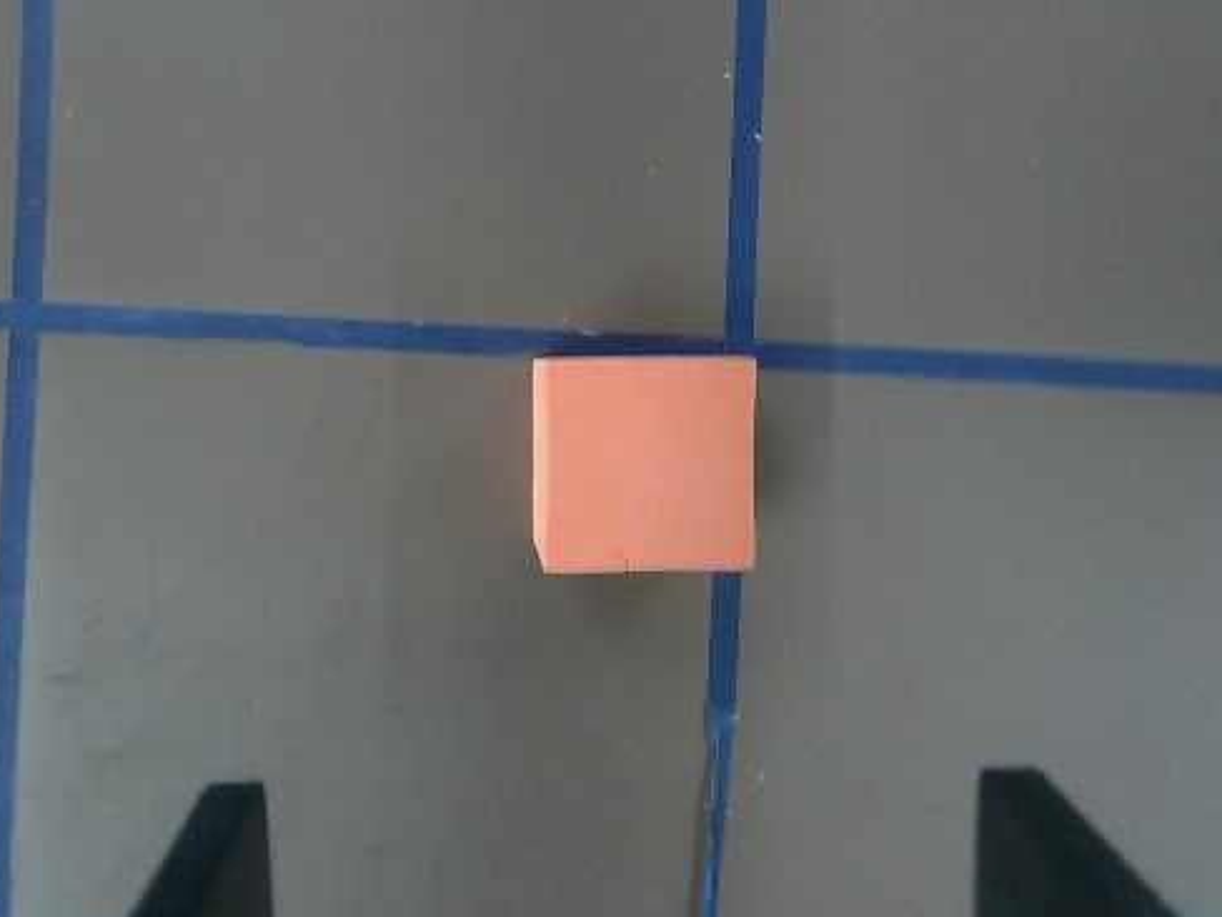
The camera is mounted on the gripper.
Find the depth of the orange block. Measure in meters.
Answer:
Around 0.327 metres.
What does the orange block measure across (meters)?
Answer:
Around 0.062 metres.
